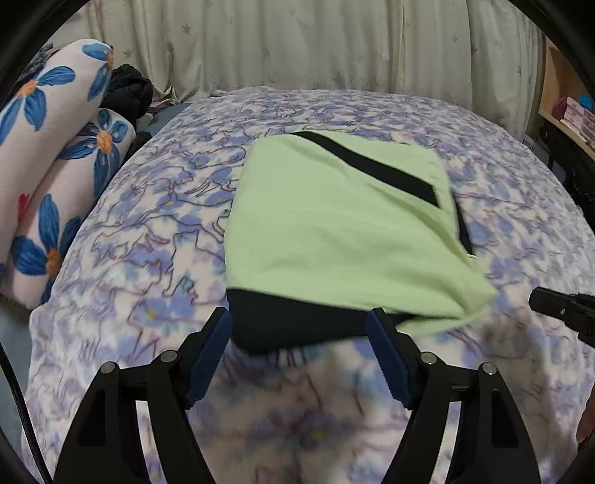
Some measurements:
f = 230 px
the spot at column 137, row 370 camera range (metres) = 0.065
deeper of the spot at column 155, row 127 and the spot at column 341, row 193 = spot at column 155, row 127
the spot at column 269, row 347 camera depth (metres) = 0.195
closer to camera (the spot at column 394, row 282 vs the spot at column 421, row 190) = spot at column 394, row 282
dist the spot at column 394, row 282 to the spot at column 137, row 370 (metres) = 0.198
